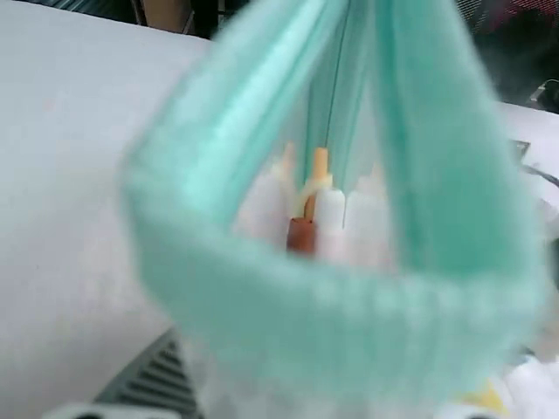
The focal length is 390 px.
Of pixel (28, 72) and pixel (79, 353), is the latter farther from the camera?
Nope
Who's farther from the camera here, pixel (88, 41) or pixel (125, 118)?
I think pixel (88, 41).
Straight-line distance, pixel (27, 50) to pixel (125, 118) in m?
roughly 0.144m
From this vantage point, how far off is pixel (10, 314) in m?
The depth is 0.237m.
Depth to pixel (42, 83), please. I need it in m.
That's 0.372m.
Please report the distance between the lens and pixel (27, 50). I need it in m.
0.400m or so.
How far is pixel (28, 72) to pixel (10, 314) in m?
Roughly 0.253m.
